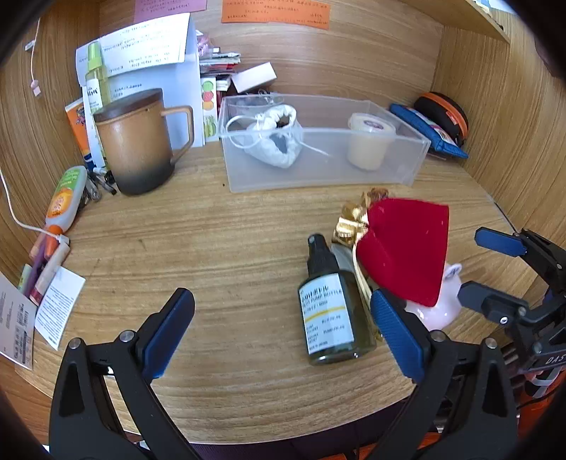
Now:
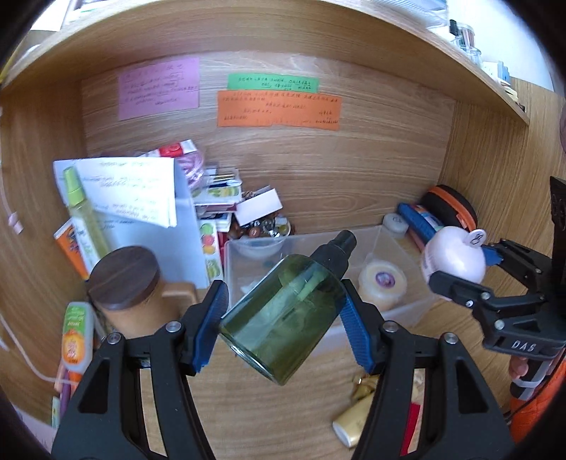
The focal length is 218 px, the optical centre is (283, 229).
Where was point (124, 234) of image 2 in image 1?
hidden
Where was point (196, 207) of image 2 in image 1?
[200, 65]
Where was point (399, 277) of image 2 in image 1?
[389, 127]
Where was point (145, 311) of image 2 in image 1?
[144, 121]
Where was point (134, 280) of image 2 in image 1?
[139, 97]
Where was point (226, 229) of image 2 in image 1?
[225, 88]
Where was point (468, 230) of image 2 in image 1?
[458, 126]
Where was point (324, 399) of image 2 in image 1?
[318, 225]
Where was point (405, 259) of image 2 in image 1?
[393, 120]
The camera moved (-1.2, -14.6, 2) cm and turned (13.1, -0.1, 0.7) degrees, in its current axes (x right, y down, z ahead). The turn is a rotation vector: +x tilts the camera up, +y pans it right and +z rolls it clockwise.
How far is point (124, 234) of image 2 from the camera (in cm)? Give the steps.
Match in image 1: hidden, so can't triangulate
Depth by eye ≈ 24.4 cm
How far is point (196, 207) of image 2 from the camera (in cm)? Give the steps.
Match in image 1: (200, 65)
Lens distortion: too large to triangulate
Depth by eye ≈ 26.1 cm
